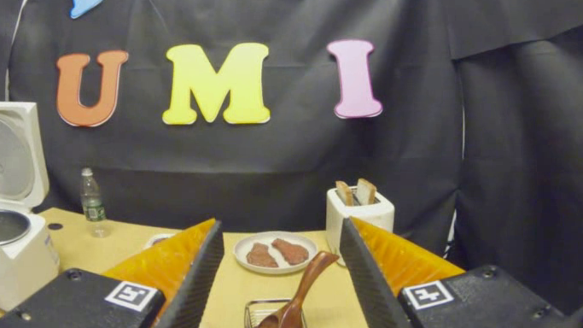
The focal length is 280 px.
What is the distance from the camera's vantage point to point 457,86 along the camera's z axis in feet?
2.929

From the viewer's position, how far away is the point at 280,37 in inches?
33.66

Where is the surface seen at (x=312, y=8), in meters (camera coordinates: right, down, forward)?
(0.085, -0.632, 0.840)

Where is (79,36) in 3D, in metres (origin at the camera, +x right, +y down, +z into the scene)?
(-0.785, -0.484, 0.664)

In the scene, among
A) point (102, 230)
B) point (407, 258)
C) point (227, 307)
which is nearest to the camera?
point (407, 258)

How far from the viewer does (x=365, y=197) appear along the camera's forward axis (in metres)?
0.635

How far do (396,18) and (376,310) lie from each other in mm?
1077

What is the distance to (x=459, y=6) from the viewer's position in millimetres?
773

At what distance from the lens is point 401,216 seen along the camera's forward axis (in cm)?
97.1

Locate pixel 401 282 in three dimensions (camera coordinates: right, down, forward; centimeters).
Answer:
(4.4, 5.7, 9.5)

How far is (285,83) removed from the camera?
873 millimetres

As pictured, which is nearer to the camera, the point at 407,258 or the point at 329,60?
the point at 407,258

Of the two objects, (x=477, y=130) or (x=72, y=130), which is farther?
(x=477, y=130)

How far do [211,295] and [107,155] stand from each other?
2.149 ft

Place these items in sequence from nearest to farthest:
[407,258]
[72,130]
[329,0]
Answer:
[407,258]
[72,130]
[329,0]

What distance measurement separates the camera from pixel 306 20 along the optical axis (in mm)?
845

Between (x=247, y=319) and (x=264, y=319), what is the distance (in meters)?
0.023

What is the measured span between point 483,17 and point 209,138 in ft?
3.713

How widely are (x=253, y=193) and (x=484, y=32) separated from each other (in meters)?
1.071

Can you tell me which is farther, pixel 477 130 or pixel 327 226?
pixel 477 130

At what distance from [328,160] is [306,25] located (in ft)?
1.796

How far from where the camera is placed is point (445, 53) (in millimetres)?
881

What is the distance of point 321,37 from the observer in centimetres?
85.6
